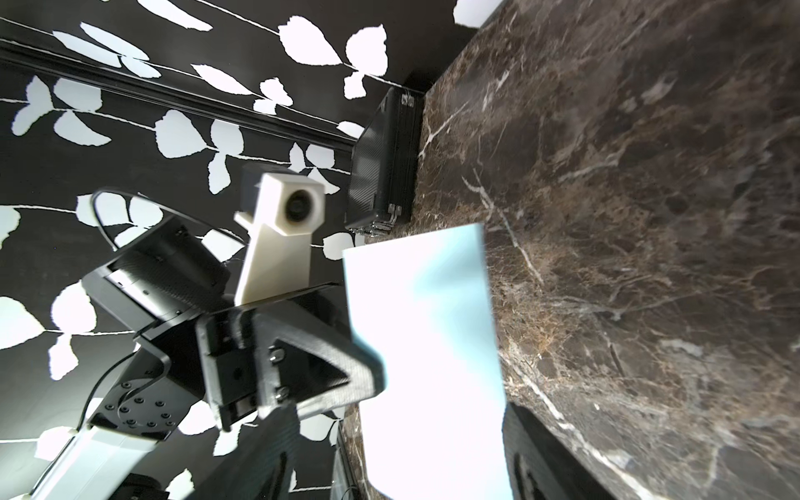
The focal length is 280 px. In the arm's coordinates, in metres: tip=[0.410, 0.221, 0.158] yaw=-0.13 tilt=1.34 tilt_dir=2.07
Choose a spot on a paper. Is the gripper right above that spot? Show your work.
Paper: pixel (424, 329)
Spot straight below the gripper: (661, 414)
Gap right in the image: about -0.010 m
Gap up in the image: about 0.031 m
Image right, in the arm's axes = (cos(yaw), sin(yaw)) = (cos(-0.13), sin(-0.13)) = (0.992, -0.130)
Image up, in the arm's axes = (-sin(yaw), cos(yaw)) = (0.130, 0.992)
Move = gap right * image right + gap up * image up = -0.010 * (0.992, -0.130) + 0.031 * (0.130, 0.992) = (-0.006, 0.032) m
New position = tip + move = (0.410, 0.221) + (-0.006, 0.032) = (0.404, 0.253) m
Distance to move = sqrt((-0.006)^2 + 0.032^2) = 0.033 m
Lined up (within 0.02 m)? 0.033 >= 0.02, so no
